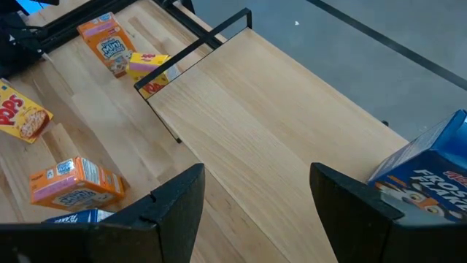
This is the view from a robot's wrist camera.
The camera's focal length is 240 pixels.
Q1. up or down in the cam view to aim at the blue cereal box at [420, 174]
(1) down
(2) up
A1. (1)

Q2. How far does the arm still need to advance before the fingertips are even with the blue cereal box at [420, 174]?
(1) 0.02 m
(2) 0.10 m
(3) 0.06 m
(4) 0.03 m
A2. (3)

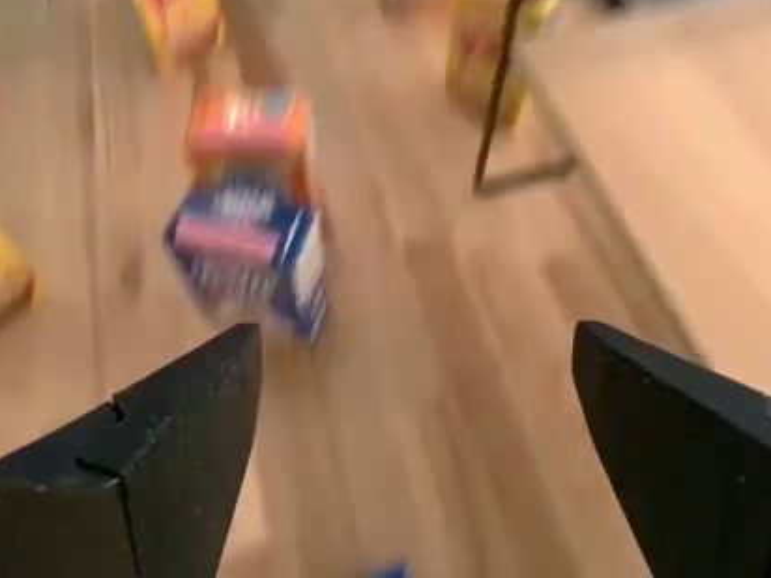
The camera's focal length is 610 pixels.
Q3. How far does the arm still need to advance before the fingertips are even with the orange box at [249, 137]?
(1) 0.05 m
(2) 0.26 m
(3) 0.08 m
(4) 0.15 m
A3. (2)

